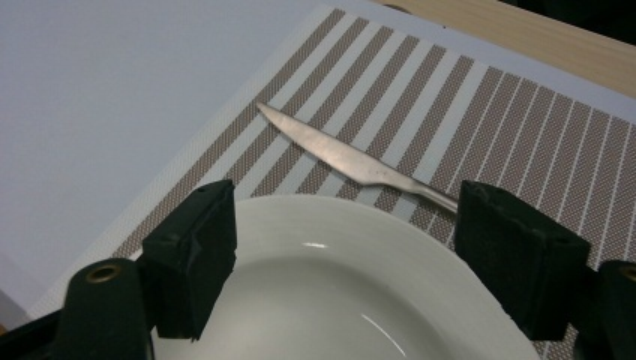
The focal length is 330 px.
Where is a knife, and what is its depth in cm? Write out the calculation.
Pixel: (351, 159)
Edge pixels: (347, 176), (360, 150)
Size in the image = sqrt((360 - 347)^2 + (176 - 150)^2) = 29 px
Physical size ≈ 2.0 cm
Distance = focal length * physical size / size in the image = 330 * 2.0 / 29 = 22.8 cm
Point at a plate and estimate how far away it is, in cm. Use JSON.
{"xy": [338, 308], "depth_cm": 16.3}
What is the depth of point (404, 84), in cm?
24.0
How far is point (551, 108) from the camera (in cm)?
22.8
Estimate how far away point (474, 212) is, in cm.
8.7
